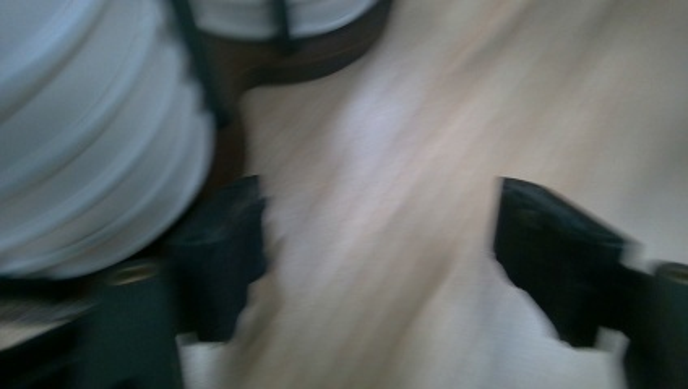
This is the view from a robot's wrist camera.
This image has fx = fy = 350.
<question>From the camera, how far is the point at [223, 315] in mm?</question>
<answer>66</answer>
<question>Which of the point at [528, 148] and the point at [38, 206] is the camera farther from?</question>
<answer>point at [528, 148]</answer>
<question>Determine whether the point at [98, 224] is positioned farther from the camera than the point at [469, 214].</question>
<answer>No.</answer>
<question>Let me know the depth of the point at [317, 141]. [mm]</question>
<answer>129</answer>
